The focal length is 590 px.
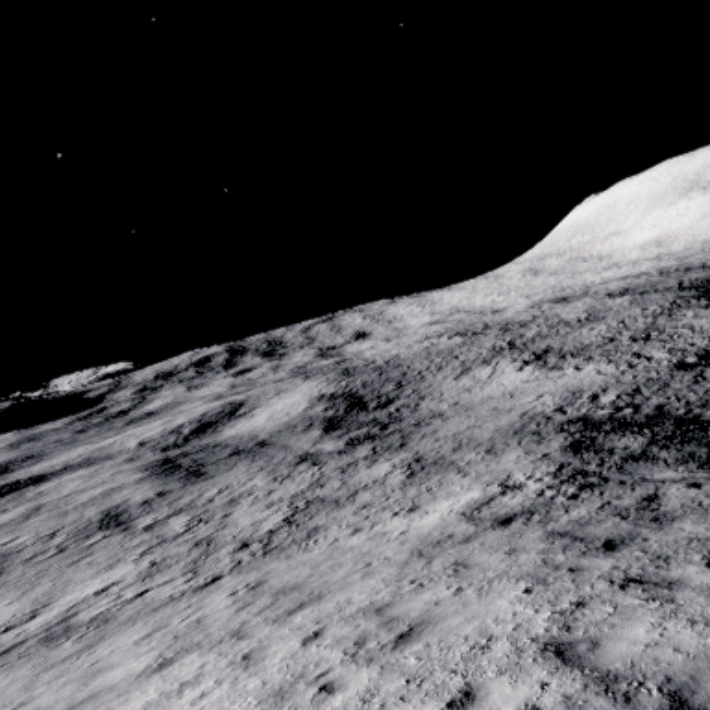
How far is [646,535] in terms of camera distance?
9817 mm

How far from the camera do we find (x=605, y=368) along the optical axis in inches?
1671

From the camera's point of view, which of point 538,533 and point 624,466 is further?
point 624,466

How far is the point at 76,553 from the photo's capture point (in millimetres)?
28269

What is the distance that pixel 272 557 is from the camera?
58.6 feet

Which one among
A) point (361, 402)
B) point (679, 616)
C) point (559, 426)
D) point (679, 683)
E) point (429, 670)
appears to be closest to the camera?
point (679, 683)

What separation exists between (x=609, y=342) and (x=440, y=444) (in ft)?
95.1

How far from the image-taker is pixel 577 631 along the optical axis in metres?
6.20

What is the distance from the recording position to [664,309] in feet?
201

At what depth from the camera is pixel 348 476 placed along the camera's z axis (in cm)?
2929

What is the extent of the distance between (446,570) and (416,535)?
14.3 feet

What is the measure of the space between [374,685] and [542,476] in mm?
14561

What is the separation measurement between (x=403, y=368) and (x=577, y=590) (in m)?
61.0

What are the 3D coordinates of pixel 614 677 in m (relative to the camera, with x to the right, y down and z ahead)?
(2.26, 2.80, 4.95)

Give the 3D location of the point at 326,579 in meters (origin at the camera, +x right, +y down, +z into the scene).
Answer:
(-0.60, 5.01, 13.04)

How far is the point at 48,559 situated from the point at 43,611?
32.9ft

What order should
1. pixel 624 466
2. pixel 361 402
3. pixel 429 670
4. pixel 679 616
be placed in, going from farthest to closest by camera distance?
pixel 361 402 → pixel 624 466 → pixel 429 670 → pixel 679 616

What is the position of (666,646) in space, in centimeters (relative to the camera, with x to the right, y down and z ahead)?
(289, 271, 527)

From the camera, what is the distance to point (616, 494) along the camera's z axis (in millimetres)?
14428

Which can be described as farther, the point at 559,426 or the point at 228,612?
the point at 559,426

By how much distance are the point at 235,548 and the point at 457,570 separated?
1235 centimetres

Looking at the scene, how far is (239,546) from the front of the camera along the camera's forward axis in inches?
829
